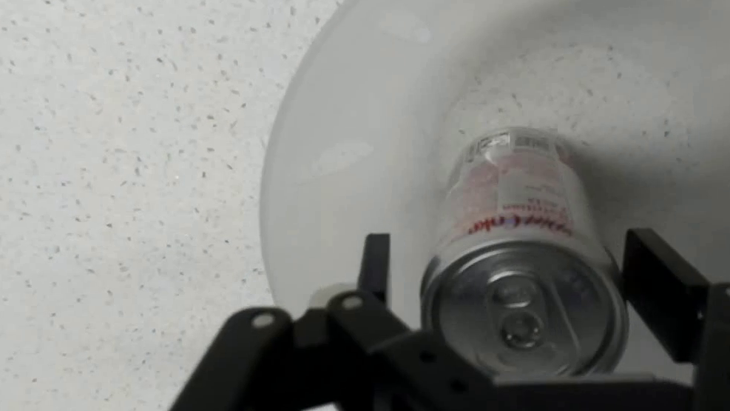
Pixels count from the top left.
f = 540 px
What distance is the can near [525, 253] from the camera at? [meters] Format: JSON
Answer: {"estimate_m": 0.13}
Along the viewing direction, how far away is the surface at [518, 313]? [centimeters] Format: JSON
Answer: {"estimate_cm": 14}
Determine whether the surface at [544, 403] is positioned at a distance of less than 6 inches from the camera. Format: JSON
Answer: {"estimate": true}
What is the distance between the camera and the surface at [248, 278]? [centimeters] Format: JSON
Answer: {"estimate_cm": 28}
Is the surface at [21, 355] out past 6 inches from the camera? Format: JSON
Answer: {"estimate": true}
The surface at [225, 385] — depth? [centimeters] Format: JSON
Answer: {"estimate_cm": 10}
